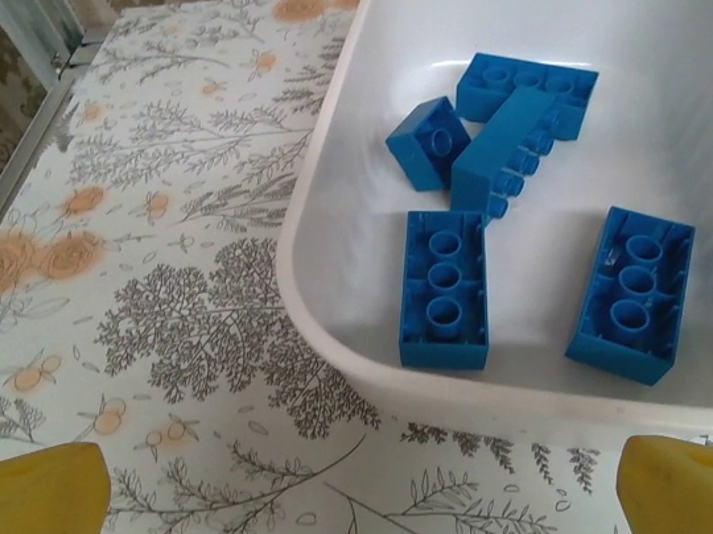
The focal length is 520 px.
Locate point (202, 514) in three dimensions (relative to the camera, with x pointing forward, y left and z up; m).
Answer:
(0.181, 0.055, -0.089)

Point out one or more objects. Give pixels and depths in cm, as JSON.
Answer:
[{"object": "white bin", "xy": [361, 90], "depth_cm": 23.4}, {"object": "metal frame rail", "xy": [4, 182], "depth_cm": 33.6}]

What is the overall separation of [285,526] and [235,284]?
0.356 feet

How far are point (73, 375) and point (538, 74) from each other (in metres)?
0.26

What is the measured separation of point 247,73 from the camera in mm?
338

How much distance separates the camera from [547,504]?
17.1cm

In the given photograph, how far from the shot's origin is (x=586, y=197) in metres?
0.24

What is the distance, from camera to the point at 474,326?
0.627 feet

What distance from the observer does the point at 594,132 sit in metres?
0.27

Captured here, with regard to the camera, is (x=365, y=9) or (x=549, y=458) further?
(x=365, y=9)

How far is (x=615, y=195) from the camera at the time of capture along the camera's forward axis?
23.9 centimetres

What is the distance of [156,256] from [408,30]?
0.596 ft

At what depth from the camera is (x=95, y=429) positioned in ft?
0.67

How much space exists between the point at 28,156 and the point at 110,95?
0.07 meters

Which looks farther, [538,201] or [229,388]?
[538,201]

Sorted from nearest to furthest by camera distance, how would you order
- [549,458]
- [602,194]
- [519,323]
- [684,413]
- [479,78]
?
[684,413], [549,458], [519,323], [602,194], [479,78]

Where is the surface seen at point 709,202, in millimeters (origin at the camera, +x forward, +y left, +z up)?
(210, -145, 26)

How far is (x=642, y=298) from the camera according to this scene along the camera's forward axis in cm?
18.7
